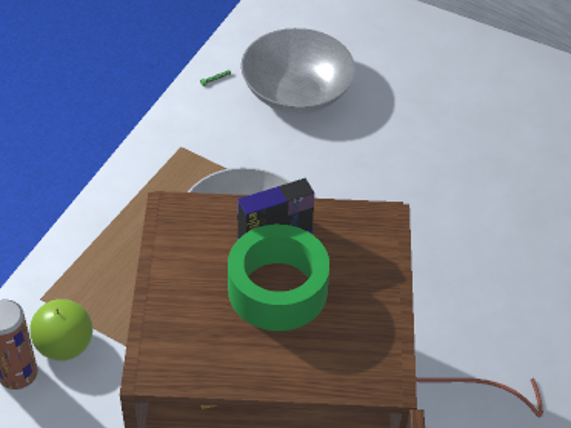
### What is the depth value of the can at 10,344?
4.9 feet

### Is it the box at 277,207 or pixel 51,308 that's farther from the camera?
Pixel 51,308

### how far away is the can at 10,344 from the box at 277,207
1.3 feet

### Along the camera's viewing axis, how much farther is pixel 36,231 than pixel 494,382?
3.8 feet

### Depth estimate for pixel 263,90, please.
6.3 feet

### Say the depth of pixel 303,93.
6.3 feet

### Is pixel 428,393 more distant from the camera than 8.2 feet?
No

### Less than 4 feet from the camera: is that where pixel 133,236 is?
No

